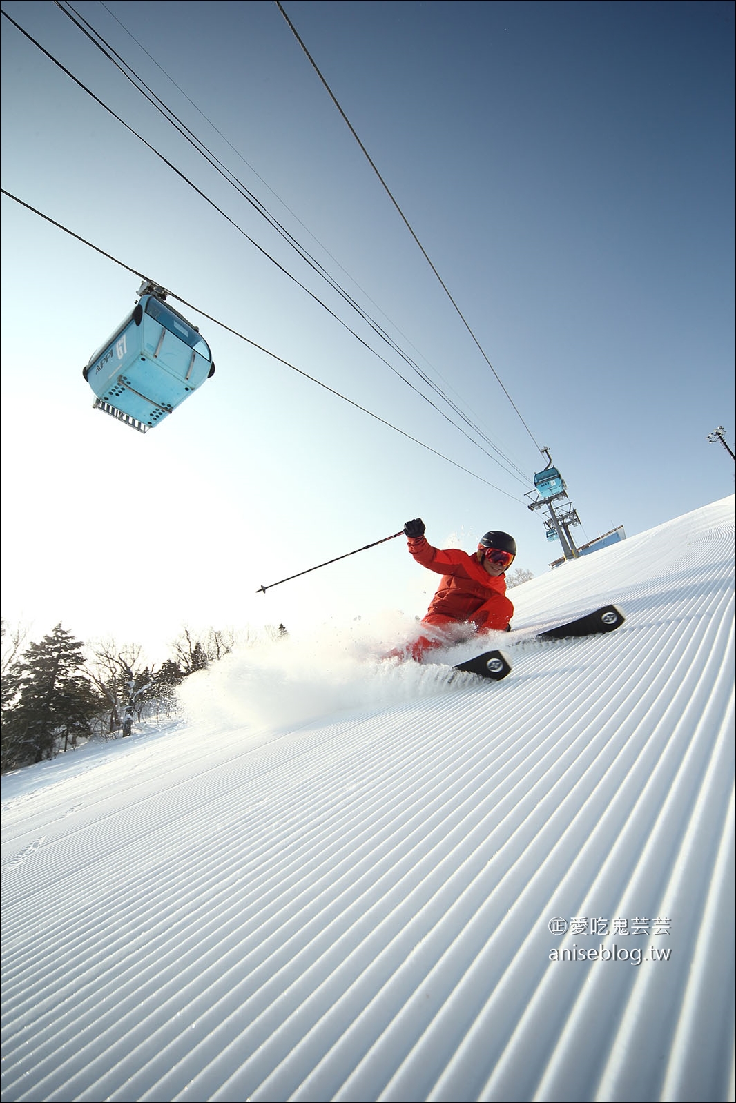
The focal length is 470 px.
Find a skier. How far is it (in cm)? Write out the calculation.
Pixel: (464, 586)
Edges: (450, 642), (486, 533)
Size in the image = √((486 − 450)² + (642 − 533)²) = 115 px
Actual size ≈ 77.9 cm
Distance from the camera = focal length × actual size / size in the image = 470 × 77.9 / 115 = 318.4 cm
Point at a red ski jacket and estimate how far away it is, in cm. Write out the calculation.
Pixel: (457, 580)
Edges: (409, 540), (512, 611)
Size in the image = √((512 − 409)² + (611 − 540)²) = 125 px
Actual size ≈ 86.3 cm
Distance from the camera = focal length × actual size / size in the image = 470 × 86.3 / 125 = 324.5 cm
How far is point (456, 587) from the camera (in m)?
3.233
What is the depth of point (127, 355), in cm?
283.7
